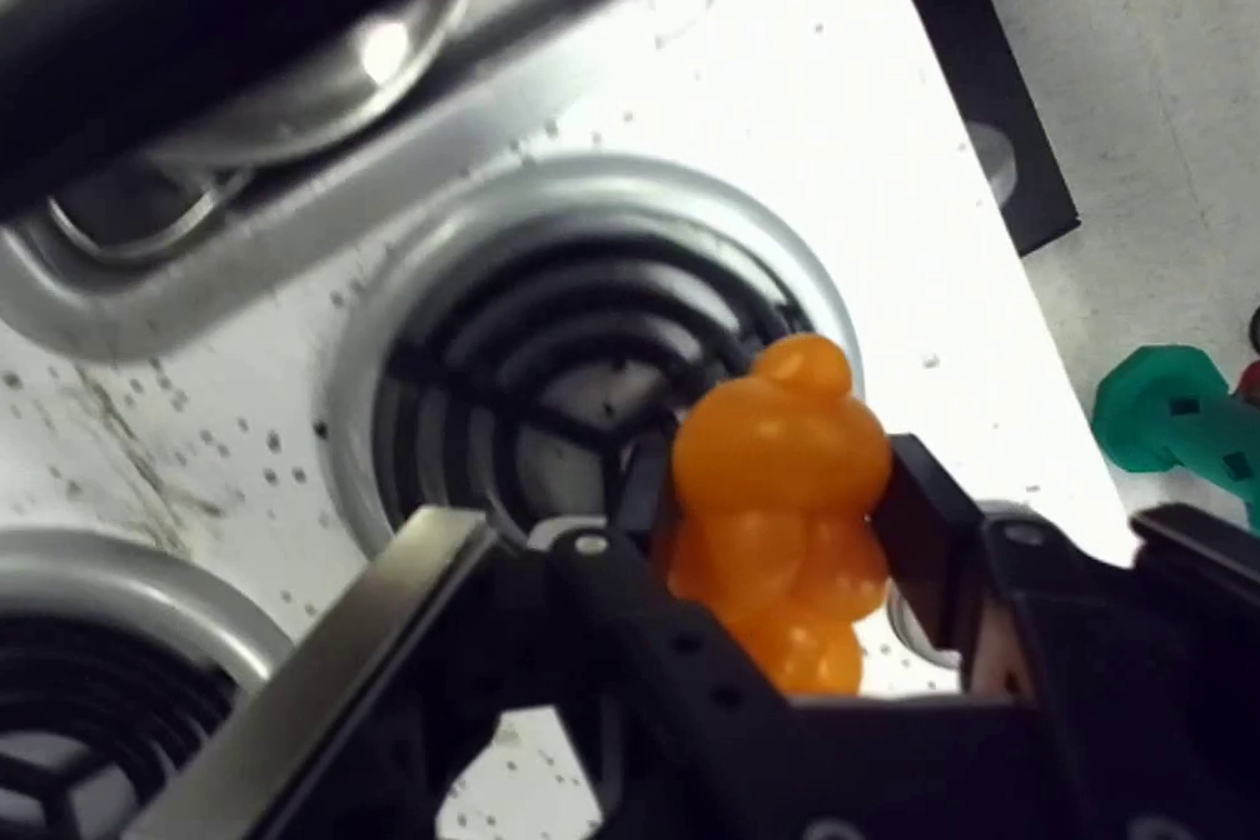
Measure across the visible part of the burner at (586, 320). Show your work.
Real span ≈ 12.4 cm
Edge pixels: (334, 470), (768, 214)
Apparent span = √((768 − 334)² + (470 − 214)²) = 504 px
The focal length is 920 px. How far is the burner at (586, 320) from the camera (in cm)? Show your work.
Distance from the camera = focal length × real span ÷ apparent span = 920 × 12.4 ÷ 504 = 22.6 cm
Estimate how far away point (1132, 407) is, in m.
0.893
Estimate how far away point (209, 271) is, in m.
0.214
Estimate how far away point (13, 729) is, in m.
0.238
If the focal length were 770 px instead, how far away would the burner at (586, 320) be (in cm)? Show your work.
Distance from the camera = focal length × real span ÷ apparent span = 770 × 12.4 ÷ 504 = 18.9 cm
